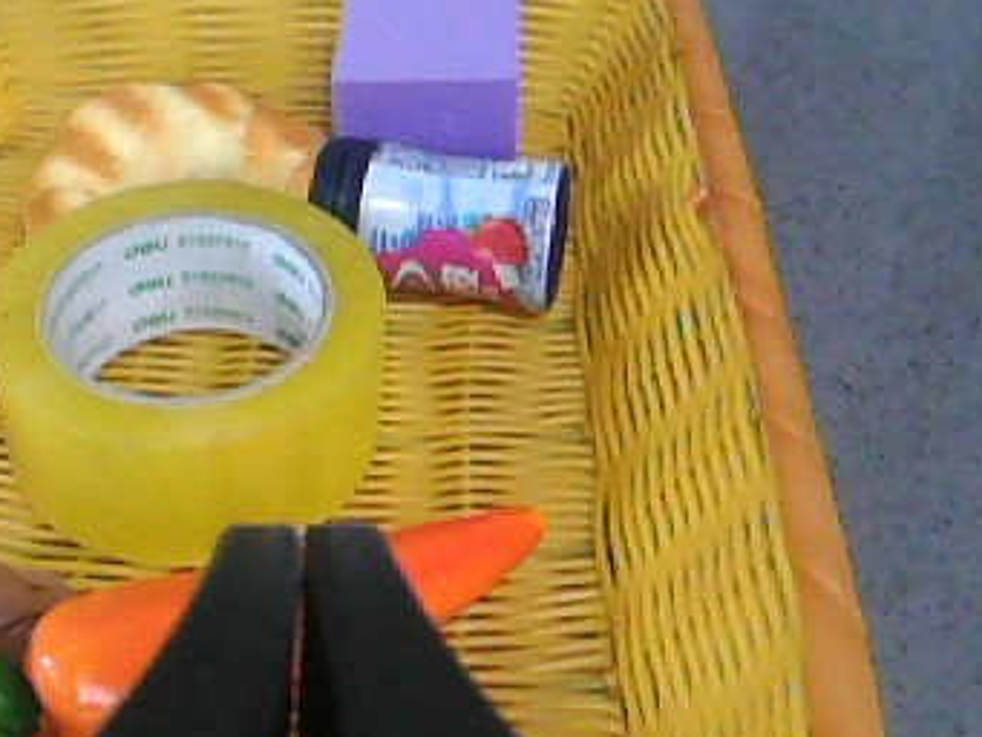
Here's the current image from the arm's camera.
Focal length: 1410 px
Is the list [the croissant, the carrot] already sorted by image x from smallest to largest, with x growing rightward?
Yes
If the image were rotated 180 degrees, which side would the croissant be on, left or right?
Right
